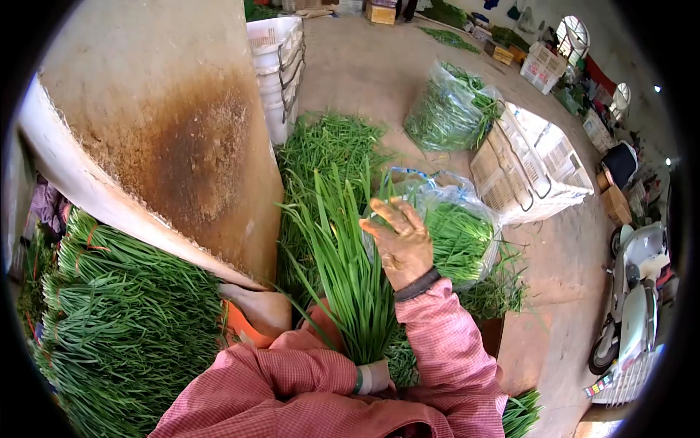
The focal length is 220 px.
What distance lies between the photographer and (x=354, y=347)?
1.180 ft

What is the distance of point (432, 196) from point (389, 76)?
1178mm

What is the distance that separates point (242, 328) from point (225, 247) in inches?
16.08

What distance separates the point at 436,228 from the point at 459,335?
1.903 feet

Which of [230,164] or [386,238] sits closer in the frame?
[386,238]

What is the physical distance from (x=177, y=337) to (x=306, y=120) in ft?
3.875

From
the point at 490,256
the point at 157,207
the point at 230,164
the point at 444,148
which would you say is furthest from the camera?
the point at 444,148

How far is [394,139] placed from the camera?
1.133 meters

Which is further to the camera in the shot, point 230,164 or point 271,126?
point 271,126

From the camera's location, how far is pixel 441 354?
0.771 ft

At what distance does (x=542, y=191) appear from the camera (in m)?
0.606

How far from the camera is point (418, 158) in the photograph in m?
1.095

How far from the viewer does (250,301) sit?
696 mm

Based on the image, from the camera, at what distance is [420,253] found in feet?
0.834

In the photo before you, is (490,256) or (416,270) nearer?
(416,270)

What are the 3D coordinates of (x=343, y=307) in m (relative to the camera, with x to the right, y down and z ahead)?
(0.000, 0.148, 0.368)

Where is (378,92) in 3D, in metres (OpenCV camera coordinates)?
(0.239, -0.880, 1.333)

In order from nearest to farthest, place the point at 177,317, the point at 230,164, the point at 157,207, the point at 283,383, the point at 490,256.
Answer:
1. the point at 157,207
2. the point at 283,383
3. the point at 230,164
4. the point at 177,317
5. the point at 490,256

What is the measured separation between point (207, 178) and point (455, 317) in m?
0.419

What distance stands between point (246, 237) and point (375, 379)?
1.399ft

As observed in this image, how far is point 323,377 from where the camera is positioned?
292mm

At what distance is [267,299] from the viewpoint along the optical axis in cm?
70.1

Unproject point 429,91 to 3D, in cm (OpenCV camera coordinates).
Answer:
(42.9, -64.9, 92.0)
